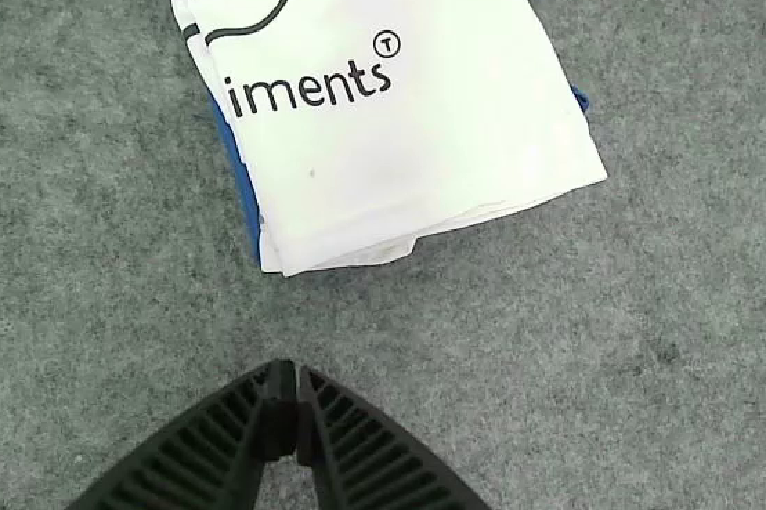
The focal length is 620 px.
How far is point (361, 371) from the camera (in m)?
0.29
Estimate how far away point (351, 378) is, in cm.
28.5
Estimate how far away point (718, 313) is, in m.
0.33
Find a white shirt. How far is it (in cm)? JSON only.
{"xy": [393, 97], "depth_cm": 26.8}
